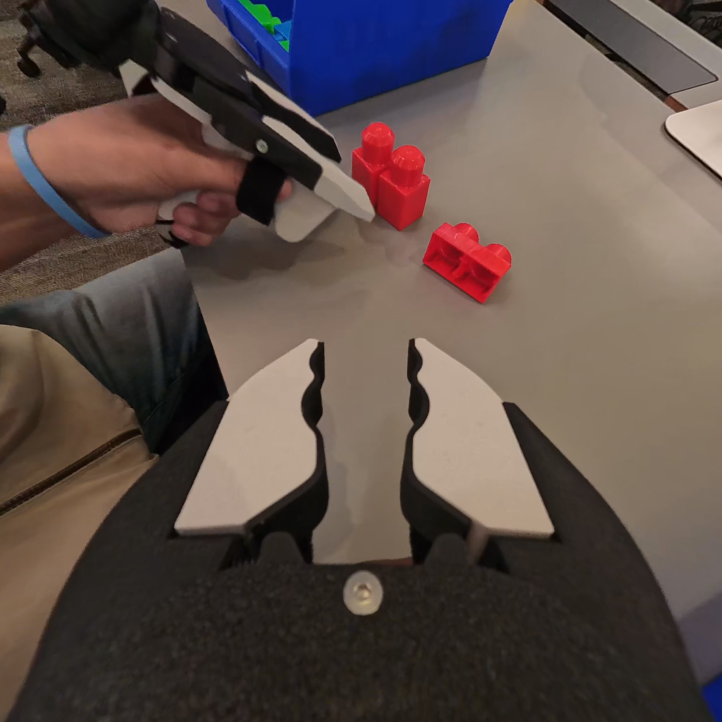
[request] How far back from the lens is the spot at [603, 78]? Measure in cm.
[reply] I'd say 41.3 centimetres.
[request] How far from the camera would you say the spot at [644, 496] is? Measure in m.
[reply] The camera is 0.212 metres from the spot at [644, 496].
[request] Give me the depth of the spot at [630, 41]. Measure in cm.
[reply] Depth: 45.3 centimetres.
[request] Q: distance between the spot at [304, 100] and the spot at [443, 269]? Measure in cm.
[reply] It's about 23.3 centimetres.
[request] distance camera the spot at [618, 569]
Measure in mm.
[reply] Somewhere near 54 millimetres.
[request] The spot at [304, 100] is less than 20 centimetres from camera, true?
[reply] no
